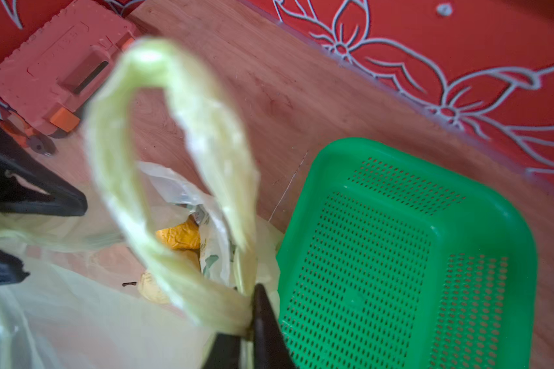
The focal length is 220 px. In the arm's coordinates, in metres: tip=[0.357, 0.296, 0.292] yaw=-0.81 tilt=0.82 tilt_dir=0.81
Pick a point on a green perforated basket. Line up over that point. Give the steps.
Green perforated basket: pixel (406, 257)
Spot straight below the gripper: (250, 297)
Gap right in the image ≈ 0.228 m
Gap up in the image ≈ 0.019 m
Image right, in the arm's axes = (cos(yaw), sin(yaw)) = (cos(-0.81), sin(-0.81)) = (0.689, -0.724)
Image up, in the arm's axes = (-sin(yaw), cos(yaw)) = (0.724, 0.689)
Move = gap right × image right + gap up × image up = 0.228 × (0.689, -0.724) + 0.019 × (0.724, 0.689) = (0.171, -0.152) m
Target = tip + move = (0.357, 0.296) + (0.171, -0.152) = (0.528, 0.144) m
Distance to move = √(0.171² + (-0.152)²) = 0.229 m
Lined up before moving (within 0.02 m)? 0.229 ≥ 0.02, so no
